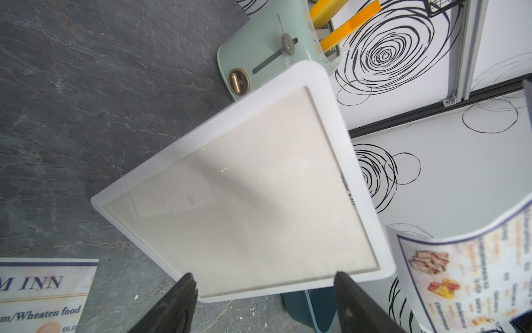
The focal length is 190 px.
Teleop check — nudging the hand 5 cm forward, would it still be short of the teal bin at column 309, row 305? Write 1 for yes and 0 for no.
1
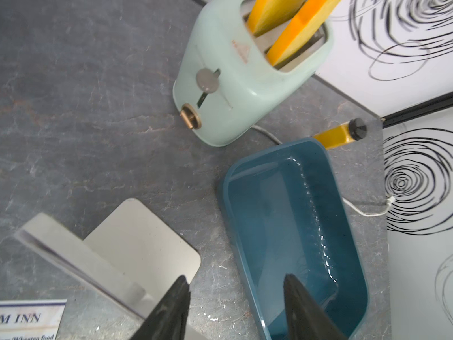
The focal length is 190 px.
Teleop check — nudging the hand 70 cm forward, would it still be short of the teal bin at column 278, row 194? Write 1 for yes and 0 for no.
0
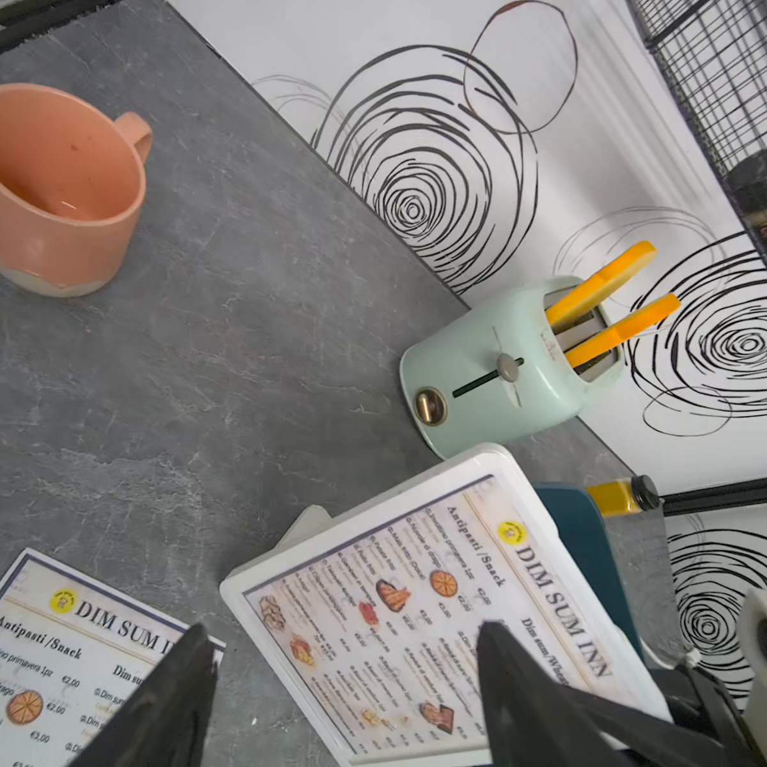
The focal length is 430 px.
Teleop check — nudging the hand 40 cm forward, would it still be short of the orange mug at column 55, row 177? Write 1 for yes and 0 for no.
0
